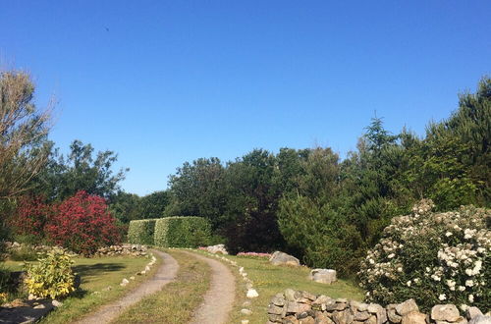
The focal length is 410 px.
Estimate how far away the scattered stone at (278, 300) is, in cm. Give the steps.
Edge pixels: (271, 300), (285, 300)
Actual span ≈ 32.9 cm
Span in pixels = 285 - 271 = 14 px
Depth = focal length · actual span / span in pixels = 410 · 32.9 / 14 = 963.5 cm
